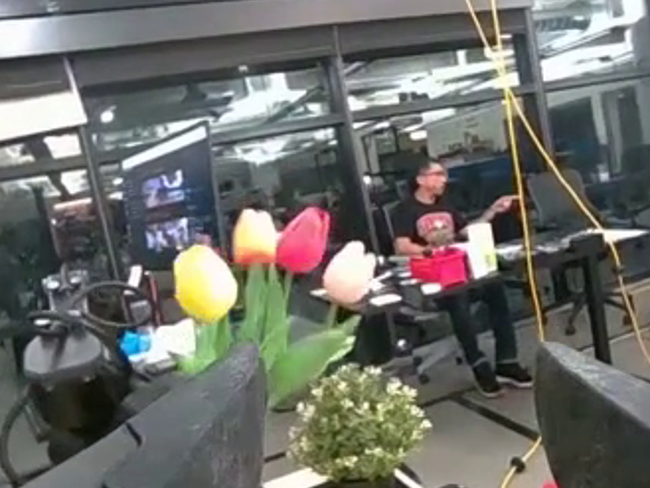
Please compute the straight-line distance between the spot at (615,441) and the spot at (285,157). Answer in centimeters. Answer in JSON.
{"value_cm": 364}
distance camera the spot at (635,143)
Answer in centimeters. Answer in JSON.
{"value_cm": 472}
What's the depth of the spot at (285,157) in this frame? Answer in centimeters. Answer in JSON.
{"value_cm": 368}
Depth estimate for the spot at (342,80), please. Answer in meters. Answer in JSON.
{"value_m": 3.73}
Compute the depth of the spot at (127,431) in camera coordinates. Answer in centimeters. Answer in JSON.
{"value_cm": 7}
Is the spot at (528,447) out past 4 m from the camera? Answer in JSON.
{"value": false}
